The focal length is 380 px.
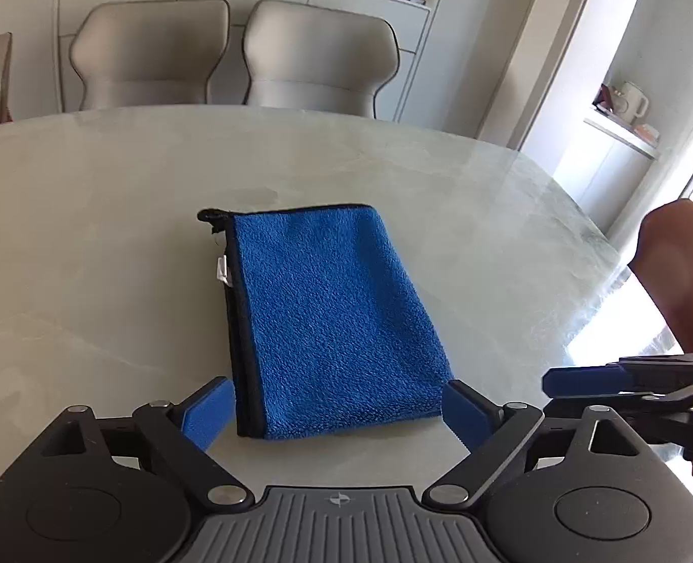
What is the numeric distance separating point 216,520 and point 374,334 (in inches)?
7.99

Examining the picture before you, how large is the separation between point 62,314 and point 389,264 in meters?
0.250

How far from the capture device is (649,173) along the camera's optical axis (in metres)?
1.618

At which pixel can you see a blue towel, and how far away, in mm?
(331,319), 246 mm

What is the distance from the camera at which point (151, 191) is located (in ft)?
1.087

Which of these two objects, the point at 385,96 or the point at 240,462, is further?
the point at 385,96

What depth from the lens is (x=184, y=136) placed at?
0.417 meters

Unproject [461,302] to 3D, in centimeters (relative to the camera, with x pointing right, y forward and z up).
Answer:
(10.1, 32.4, -1.8)

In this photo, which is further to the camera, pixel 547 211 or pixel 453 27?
pixel 453 27

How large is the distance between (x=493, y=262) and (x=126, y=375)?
0.350 m

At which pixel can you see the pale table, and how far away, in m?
(84,238), 0.270 m

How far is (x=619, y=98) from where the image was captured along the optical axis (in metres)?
1.530

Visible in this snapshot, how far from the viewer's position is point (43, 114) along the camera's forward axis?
2.984 ft

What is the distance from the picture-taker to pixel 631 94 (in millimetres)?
1531

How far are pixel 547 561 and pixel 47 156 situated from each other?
53.5 cm

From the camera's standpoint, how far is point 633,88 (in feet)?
4.990

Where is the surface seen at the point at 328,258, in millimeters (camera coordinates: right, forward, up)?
(-14, 284, 18)

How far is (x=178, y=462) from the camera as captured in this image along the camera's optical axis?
66 millimetres

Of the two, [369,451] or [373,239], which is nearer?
[369,451]
